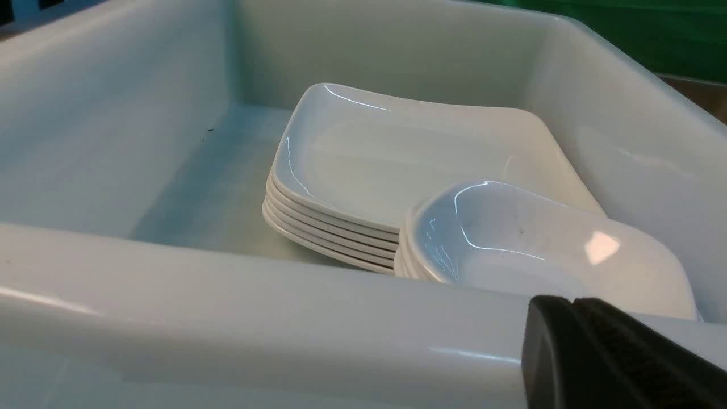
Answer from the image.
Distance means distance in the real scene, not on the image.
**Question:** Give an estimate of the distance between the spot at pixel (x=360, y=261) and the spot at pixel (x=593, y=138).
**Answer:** ~0.221 m

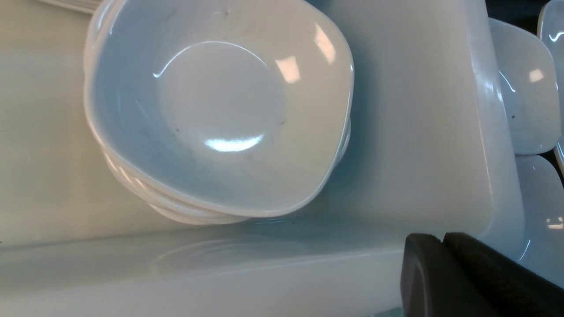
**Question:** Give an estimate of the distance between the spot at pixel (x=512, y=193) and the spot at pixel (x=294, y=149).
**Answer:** ~0.108 m

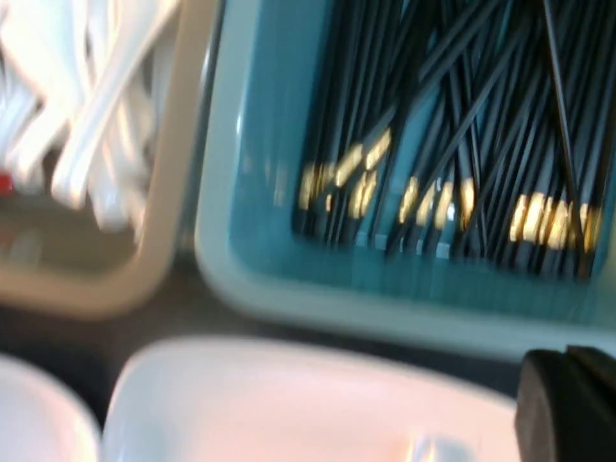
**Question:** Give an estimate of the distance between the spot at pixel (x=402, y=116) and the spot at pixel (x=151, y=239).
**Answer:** ~0.134 m

